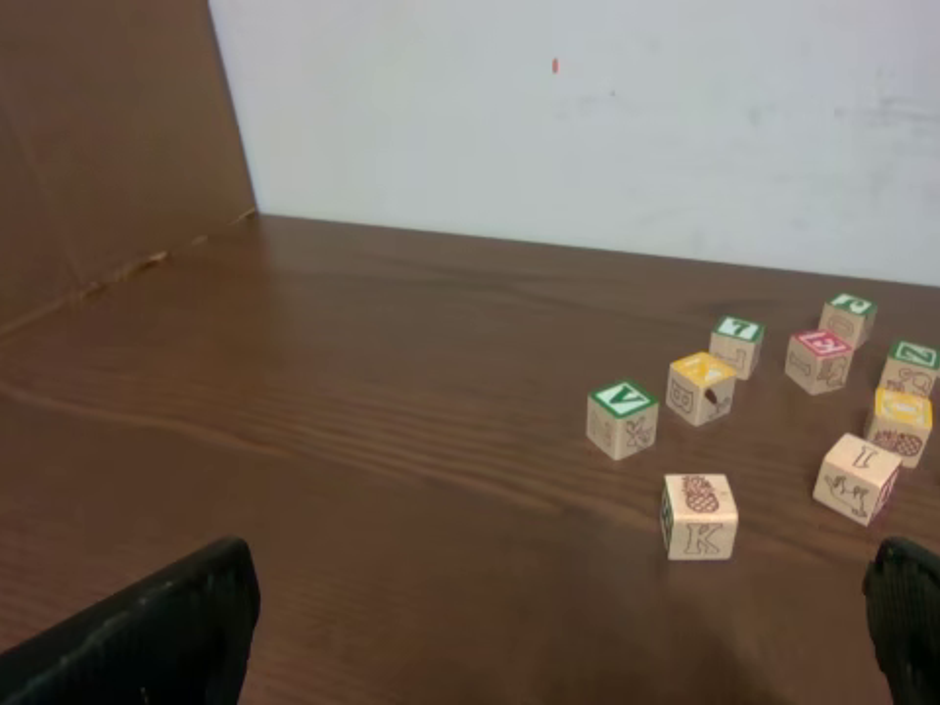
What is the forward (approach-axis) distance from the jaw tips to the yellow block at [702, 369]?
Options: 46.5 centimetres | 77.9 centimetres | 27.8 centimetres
27.8 centimetres
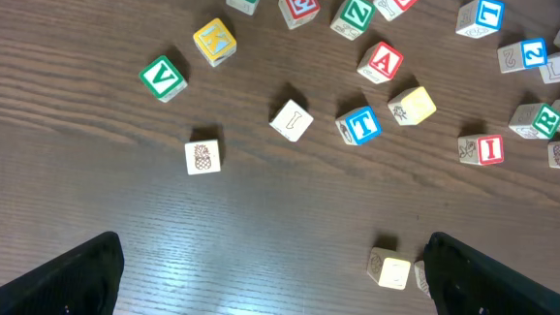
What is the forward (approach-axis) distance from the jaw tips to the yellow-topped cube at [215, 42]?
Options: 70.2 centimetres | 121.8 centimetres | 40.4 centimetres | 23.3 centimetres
23.3 centimetres
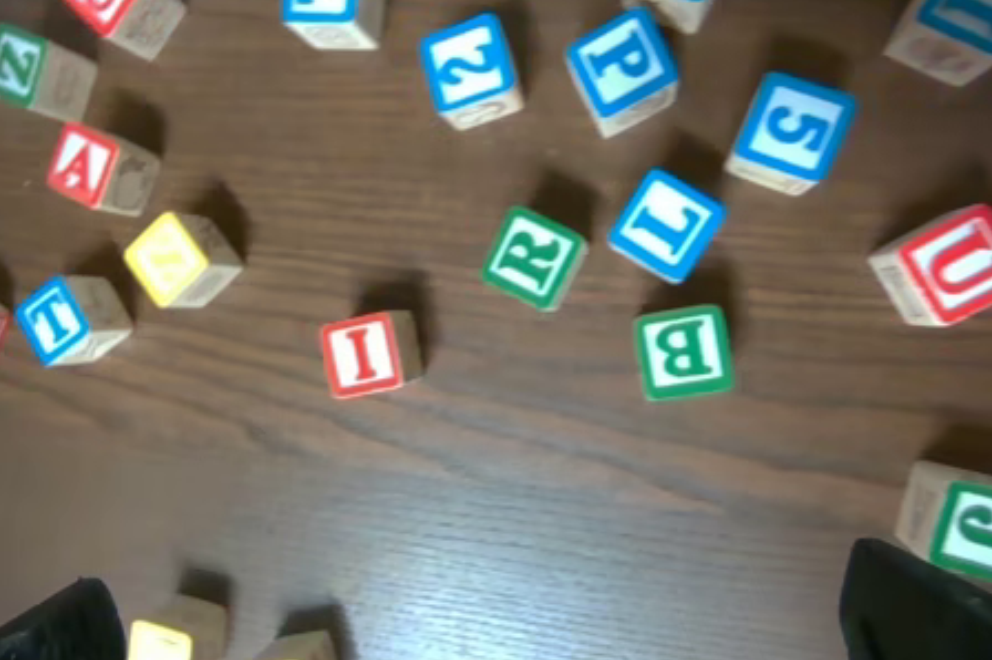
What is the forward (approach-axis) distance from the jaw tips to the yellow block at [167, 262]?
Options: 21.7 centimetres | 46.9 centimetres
21.7 centimetres
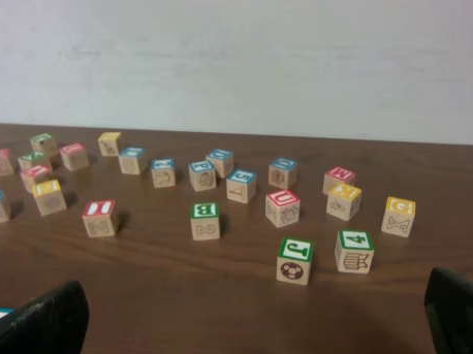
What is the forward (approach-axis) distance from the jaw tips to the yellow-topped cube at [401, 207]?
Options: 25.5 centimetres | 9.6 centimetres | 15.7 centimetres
25.5 centimetres
